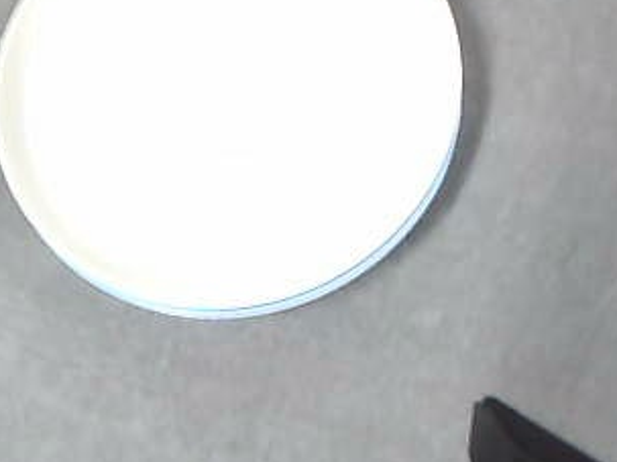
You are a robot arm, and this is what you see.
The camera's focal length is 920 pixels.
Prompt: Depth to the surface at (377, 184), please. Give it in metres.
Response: 0.400m

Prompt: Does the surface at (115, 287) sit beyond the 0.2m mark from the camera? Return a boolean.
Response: true

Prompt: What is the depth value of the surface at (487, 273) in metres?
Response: 0.389m

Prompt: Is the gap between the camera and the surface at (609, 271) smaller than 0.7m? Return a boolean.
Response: true

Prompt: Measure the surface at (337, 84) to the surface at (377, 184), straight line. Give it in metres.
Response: 0.055m

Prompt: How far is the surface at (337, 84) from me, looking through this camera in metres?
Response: 0.422m

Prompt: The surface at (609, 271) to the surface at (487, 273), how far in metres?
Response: 0.047m

